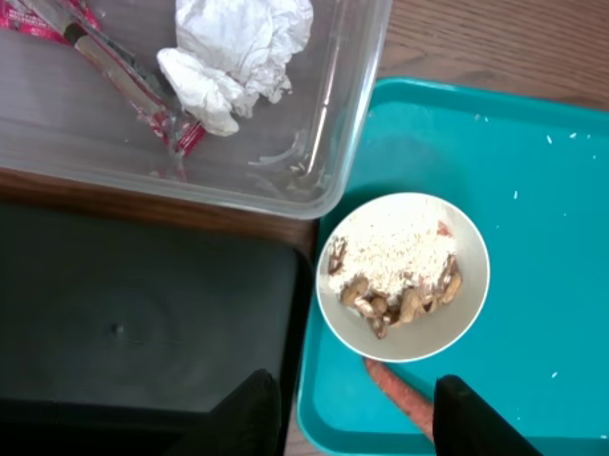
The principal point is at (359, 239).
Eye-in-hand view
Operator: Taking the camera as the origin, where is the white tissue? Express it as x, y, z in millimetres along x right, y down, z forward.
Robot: (-70, -120, 251)
